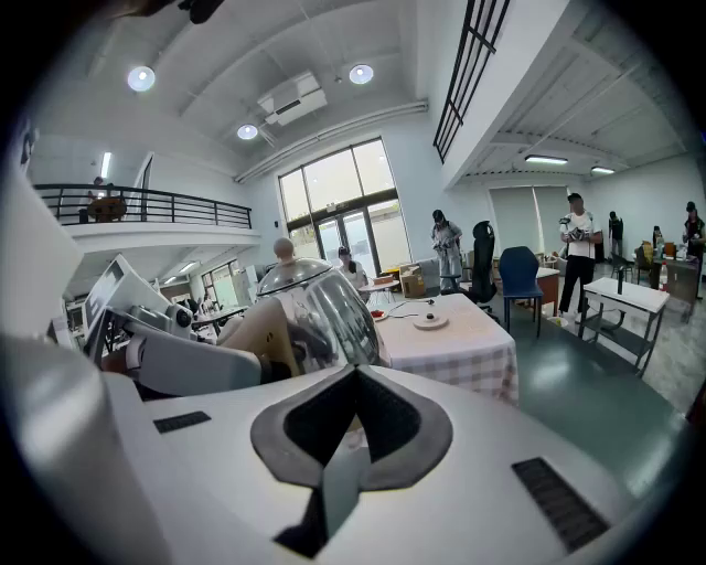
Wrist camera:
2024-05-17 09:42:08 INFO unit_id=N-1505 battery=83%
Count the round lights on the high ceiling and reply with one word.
Three
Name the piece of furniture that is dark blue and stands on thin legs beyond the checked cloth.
A chair
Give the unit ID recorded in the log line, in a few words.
N-1505
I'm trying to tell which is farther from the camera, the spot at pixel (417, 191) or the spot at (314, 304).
spot at pixel (417, 191)
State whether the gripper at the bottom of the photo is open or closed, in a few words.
Partly open
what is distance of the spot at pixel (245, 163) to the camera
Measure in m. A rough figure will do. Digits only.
4.5
